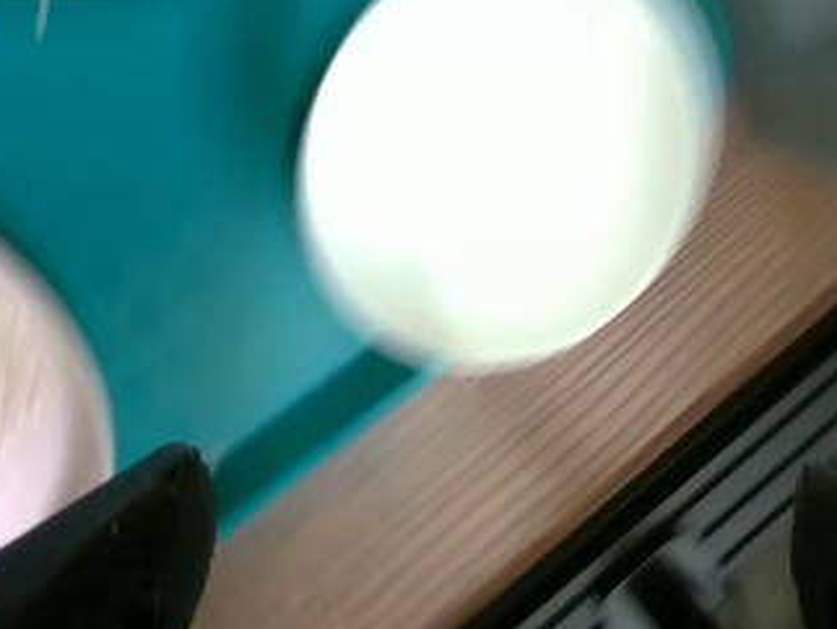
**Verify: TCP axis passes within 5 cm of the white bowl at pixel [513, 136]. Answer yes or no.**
yes

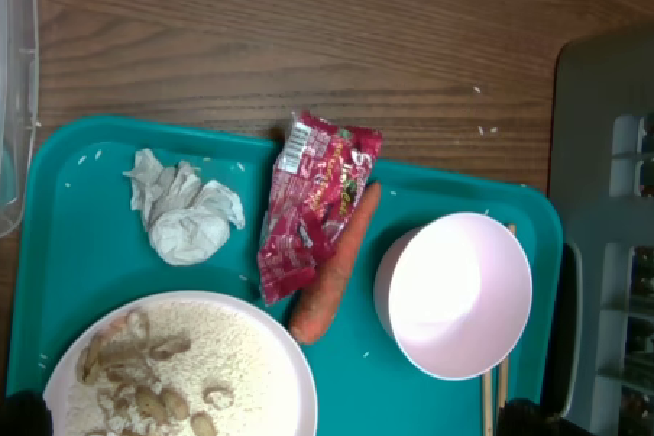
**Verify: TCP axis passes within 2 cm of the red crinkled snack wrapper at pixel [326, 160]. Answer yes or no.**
no

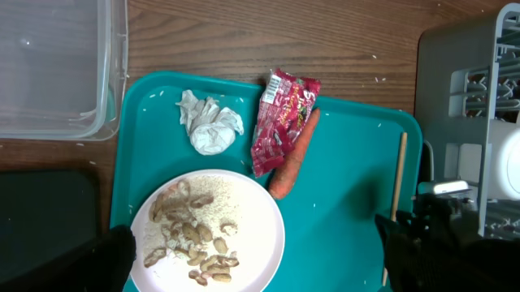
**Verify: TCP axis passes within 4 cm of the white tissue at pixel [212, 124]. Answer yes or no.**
no

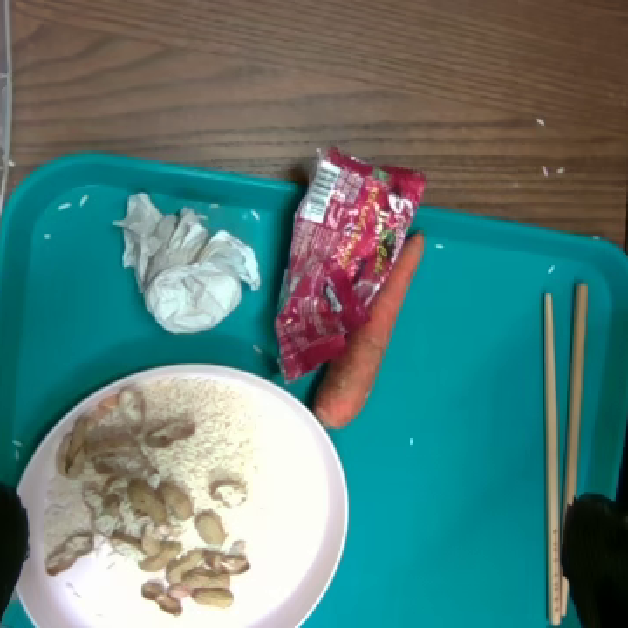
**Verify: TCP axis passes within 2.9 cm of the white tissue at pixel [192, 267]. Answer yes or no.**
no

